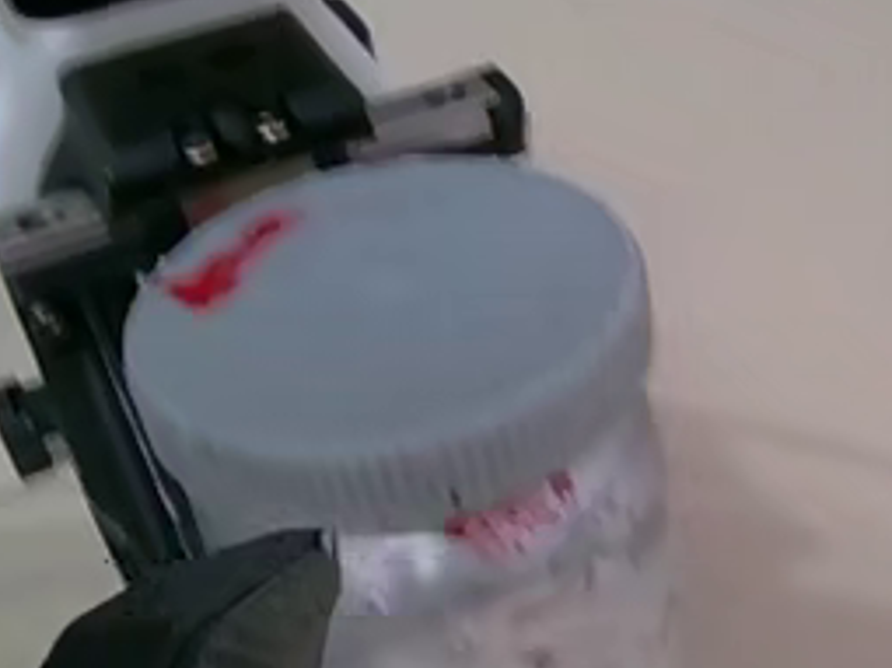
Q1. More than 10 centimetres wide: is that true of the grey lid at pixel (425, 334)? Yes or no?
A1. No.

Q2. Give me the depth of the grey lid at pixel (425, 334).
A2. It's roughly 138 millimetres from the lens.

